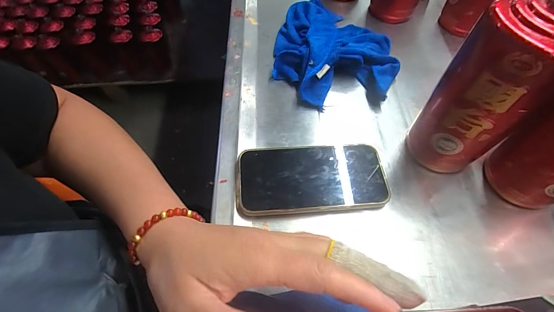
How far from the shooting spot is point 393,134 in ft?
1.206

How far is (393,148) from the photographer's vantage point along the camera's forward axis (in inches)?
14.08

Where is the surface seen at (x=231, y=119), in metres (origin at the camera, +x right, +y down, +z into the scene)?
(-0.058, -0.046, 0.371)

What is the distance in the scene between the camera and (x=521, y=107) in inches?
9.19

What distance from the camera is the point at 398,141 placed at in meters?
0.363

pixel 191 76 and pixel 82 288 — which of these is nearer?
pixel 82 288

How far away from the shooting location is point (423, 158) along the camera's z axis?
330mm

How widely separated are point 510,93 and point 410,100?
0.578 feet

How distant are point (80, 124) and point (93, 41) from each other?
0.972m

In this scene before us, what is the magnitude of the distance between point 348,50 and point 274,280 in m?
0.329

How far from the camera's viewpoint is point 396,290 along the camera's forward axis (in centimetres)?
17.5

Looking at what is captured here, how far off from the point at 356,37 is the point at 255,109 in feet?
0.609

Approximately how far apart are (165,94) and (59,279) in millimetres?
1119

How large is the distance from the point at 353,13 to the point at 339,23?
2.92 inches

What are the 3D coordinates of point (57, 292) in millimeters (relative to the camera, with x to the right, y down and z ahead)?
(-138, 86, 186)

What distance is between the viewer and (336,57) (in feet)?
1.278

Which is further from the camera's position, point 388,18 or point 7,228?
point 388,18

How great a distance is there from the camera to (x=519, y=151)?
291mm

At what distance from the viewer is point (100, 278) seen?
213mm

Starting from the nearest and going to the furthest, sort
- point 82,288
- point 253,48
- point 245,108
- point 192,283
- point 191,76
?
point 192,283, point 82,288, point 245,108, point 253,48, point 191,76

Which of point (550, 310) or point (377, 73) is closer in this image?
point (550, 310)

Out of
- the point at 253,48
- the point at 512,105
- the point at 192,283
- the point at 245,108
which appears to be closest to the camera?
the point at 192,283

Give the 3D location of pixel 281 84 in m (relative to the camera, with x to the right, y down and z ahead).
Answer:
(0.006, -0.100, 0.411)
